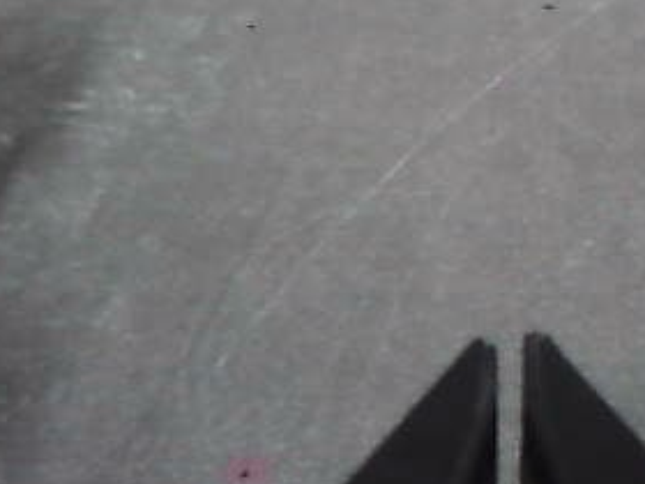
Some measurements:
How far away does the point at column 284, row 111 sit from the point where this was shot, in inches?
14.8 inches
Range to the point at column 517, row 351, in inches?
11.2 inches
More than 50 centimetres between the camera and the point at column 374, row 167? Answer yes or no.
No
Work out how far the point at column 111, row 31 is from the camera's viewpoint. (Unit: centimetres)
42.3 centimetres
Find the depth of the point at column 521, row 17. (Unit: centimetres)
42.7 centimetres
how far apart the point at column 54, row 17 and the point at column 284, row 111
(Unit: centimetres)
11.6 centimetres
